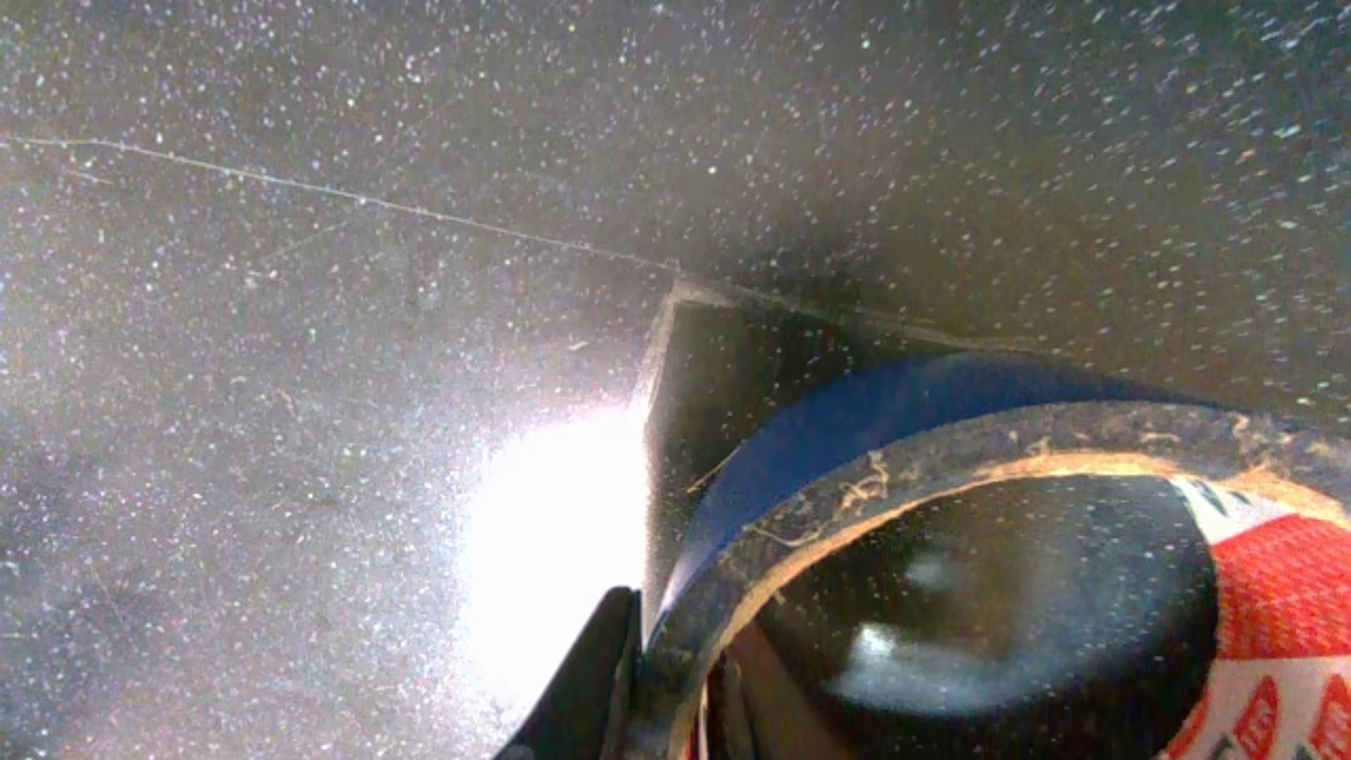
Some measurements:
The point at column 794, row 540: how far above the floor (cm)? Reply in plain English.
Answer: Measured up from the floor, the point at column 794, row 540 is at 5.1cm.
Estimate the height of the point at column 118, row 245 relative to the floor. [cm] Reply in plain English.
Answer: The point at column 118, row 245 is 0.0cm above the floor.
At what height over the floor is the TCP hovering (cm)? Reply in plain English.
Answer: The fingertips are 2.2cm off the floor.
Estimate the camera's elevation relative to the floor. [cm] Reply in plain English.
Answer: The lens's height over the floor is 11.5cm.
